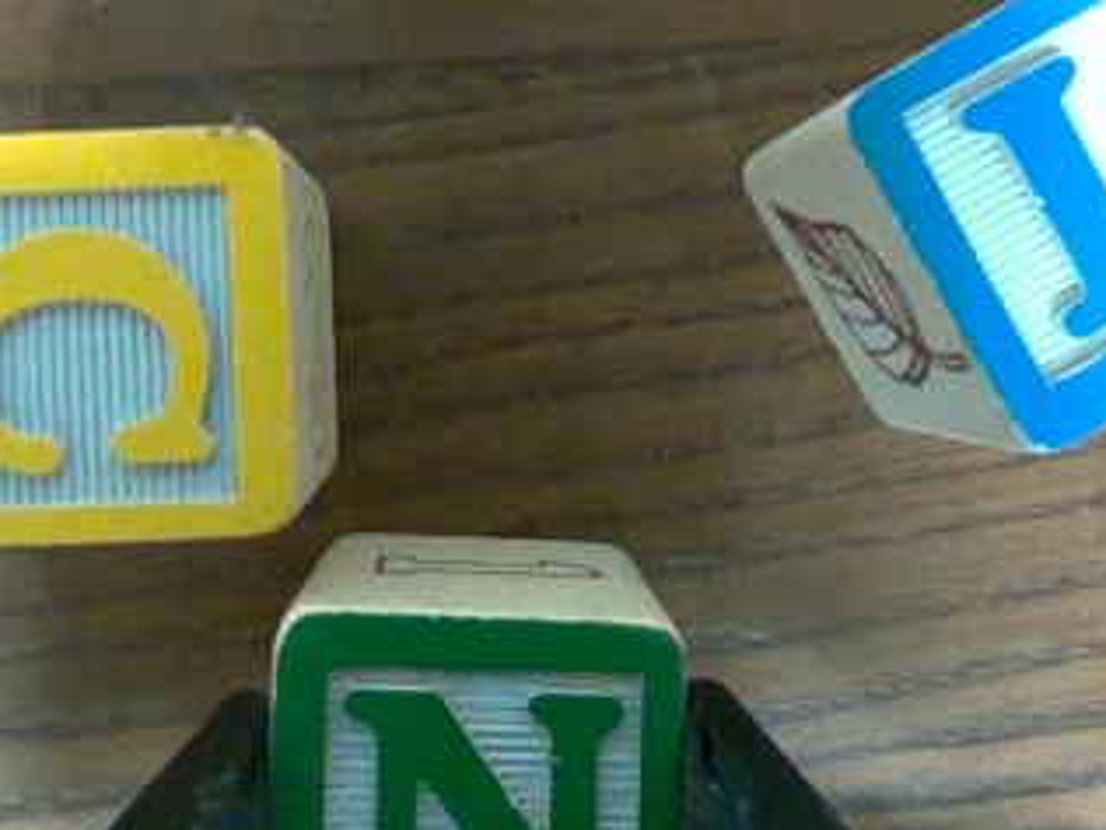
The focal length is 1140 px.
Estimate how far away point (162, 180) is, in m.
0.08
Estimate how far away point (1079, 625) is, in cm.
11.2
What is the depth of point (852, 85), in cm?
11.1
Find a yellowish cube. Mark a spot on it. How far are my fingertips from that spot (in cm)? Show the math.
Where the fingertips would meet: pixel (441, 754), depth: about 9.5 cm
Yellowish cube: pixel (106, 285), depth: about 8.1 cm
Ahead = object depth - fingertip depth = 8.1 - 9.5 = -1.4 cm
Right of the fingertips: about -2.4 cm
Down from the fingertips: about -3.8 cm
Total distance = sqrt(ahead^2 + right^2 + down^2) = sqrt((-1.4)^2 + (-2.4)^2 + (-3.8)^2) = 4.7 cm
